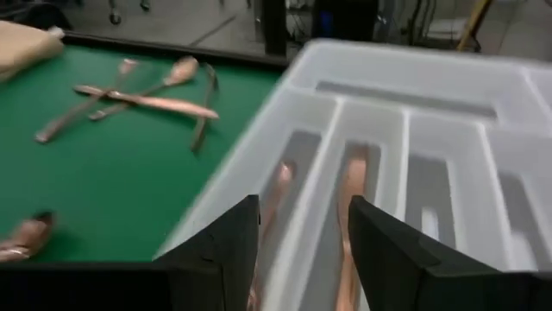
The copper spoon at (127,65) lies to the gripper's left.
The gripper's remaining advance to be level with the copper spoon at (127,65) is 0.358 metres.
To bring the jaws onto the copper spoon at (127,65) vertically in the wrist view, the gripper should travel 0.037 metres up.
